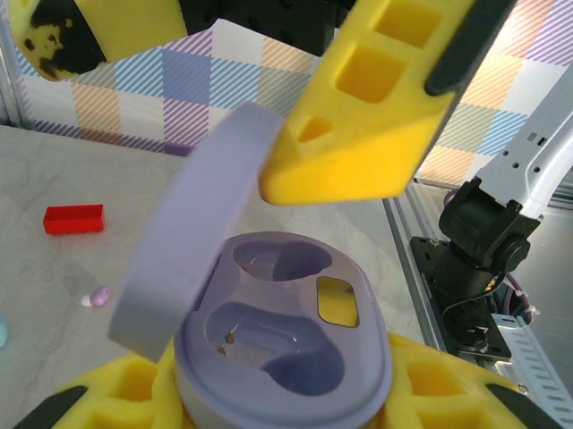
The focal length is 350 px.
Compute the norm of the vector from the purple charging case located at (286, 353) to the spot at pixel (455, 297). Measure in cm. The distance is about 42.4 cm.
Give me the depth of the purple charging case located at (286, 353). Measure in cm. 6.5 cm, roughly.
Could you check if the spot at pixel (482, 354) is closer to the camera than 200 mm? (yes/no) no
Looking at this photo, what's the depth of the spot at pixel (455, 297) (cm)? Around 42.6 cm.
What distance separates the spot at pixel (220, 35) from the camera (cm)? It's 59.7 cm away.
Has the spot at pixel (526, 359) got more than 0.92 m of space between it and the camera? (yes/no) no
